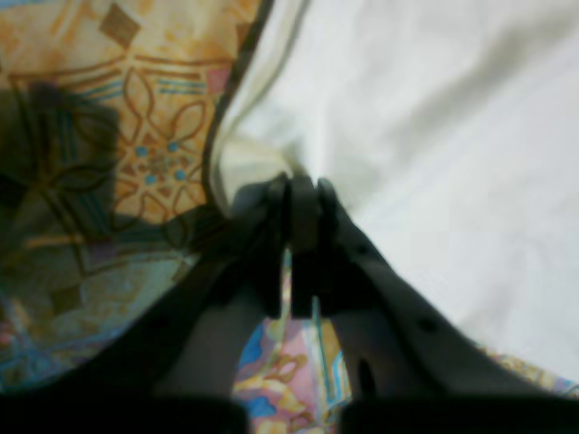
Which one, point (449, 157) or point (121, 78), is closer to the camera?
point (121, 78)

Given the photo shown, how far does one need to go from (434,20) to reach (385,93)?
29 millimetres

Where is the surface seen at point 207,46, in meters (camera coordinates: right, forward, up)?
(-0.021, 0.086, 0.044)

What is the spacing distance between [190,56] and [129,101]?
1.9 cm

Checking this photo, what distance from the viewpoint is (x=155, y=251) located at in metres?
0.095

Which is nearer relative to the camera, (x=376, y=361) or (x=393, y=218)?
(x=376, y=361)

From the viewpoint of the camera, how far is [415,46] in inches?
4.16

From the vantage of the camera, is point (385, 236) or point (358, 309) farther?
point (385, 236)

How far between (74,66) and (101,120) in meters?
0.013

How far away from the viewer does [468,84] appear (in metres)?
0.117

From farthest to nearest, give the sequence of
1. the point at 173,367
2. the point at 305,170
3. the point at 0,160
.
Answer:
1. the point at 305,170
2. the point at 0,160
3. the point at 173,367

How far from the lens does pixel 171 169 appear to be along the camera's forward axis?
0.091m

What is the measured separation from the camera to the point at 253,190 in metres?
0.099

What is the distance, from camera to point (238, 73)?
3.53 inches

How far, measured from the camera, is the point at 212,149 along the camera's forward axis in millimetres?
92

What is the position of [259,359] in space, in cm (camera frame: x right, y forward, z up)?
(-1.1, 12.3, -5.4)

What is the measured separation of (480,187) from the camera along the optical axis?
0.135m

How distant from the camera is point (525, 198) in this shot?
5.78 inches

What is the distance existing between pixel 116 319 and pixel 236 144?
6.1 centimetres

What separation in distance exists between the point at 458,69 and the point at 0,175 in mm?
139

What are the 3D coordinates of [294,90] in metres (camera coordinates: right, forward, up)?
(0.002, 0.094, 0.036)

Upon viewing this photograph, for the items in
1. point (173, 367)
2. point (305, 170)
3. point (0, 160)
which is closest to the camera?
point (173, 367)
